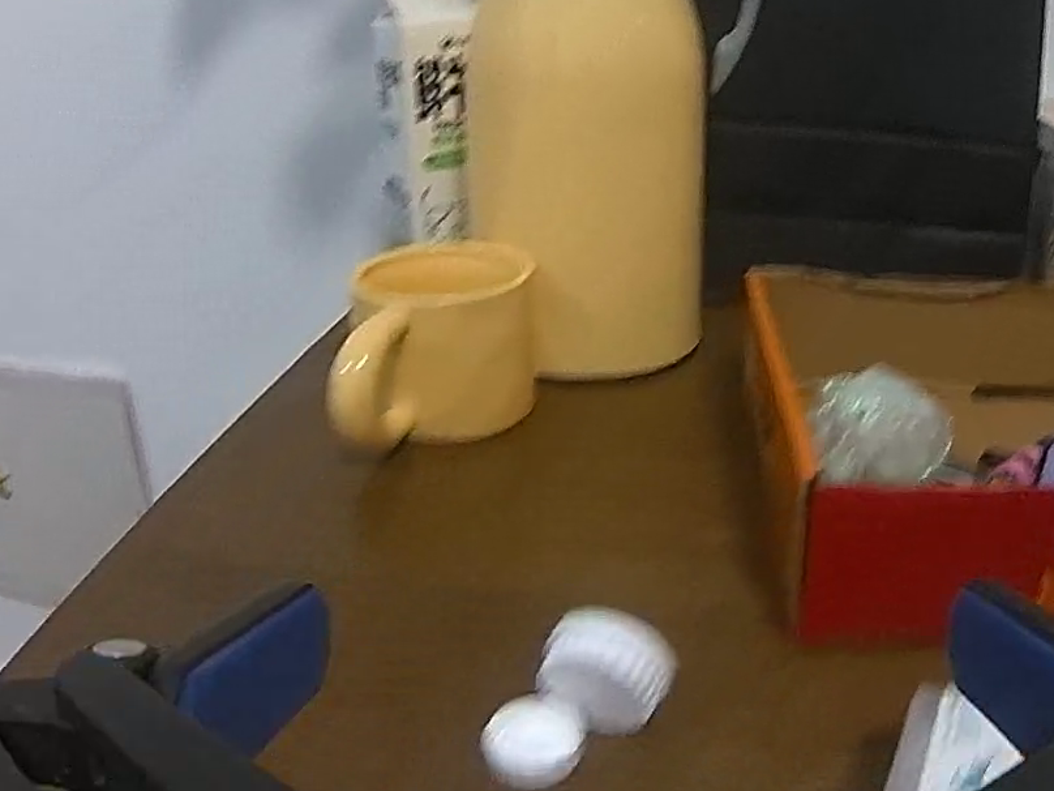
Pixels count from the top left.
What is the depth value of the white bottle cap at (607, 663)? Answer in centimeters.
27.9
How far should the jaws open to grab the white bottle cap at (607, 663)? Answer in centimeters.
3.9
